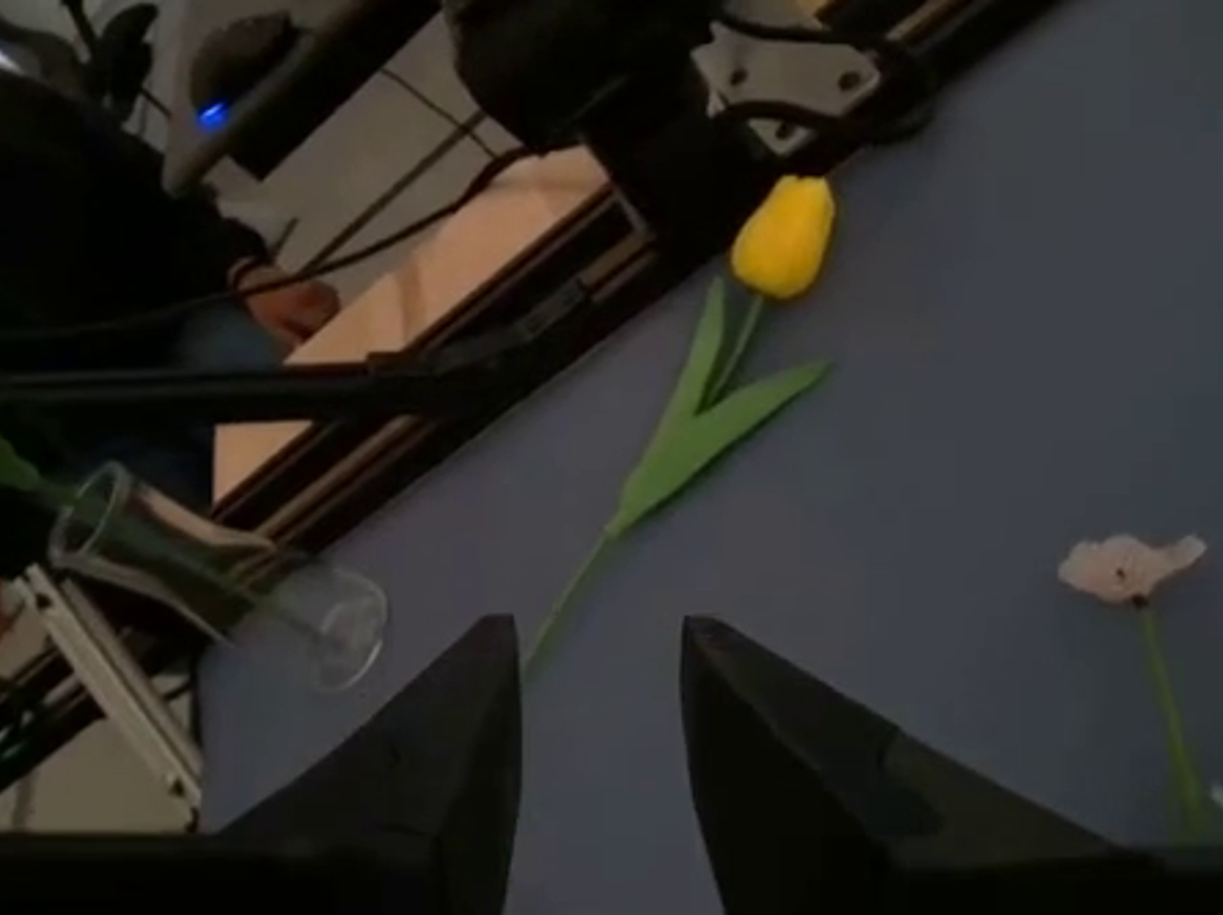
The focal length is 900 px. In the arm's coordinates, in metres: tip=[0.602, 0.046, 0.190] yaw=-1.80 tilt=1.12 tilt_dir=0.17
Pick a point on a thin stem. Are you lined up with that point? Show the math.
Thin stem: at (1147, 614)
Going straight down, the gripper lands at: (1025, 897)
Error right in the image: about 0.051 m
Error up in the image: about 0.064 m
Image right, in the arm's axes = (cos(yaw), sin(yaw)) = (cos(-1.80), sin(-1.80)) = (-0.227, -0.974)
Image up, in the arm's axes = (-sin(yaw), cos(yaw)) = (0.974, -0.227)
Move = error right * image right + error up * image up = 0.051 * (-0.227, -0.974) + 0.064 * (0.974, -0.227) = (0.051, -0.064) m
Target = tip + move = (0.602, 0.046) + (0.051, -0.064) = (0.653, -0.018) m
Distance to move = sqrt(0.051^2 + (-0.064)^2) = 0.082 m
Lined up (within 0.02 m)? 0.082 >= 0.02, so no
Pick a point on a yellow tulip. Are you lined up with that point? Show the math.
Yellow tulip: at (784, 234)
Going straight down, the gripper lands at: (1025, 897)
Error right in the image: about -0.005 m
Error up in the image: about 0.225 m
Image right, in the arm's axes = (cos(yaw), sin(yaw)) = (cos(-1.80), sin(-1.80)) = (-0.227, -0.974)
Image up, in the arm's axes = (-sin(yaw), cos(yaw)) = (0.974, -0.227)
Move = error right * image right + error up * image up = -0.005 * (-0.227, -0.974) + 0.225 * (0.974, -0.227) = (0.220, -0.046) m
Target = tip + move = (0.602, 0.046) + (0.220, -0.046) = (0.822, 0.000) m
Distance to move = sqrt(0.220^2 + (-0.046)^2) = 0.225 m
Lined up (within 0.02 m)? 0.225 >= 0.02, so no
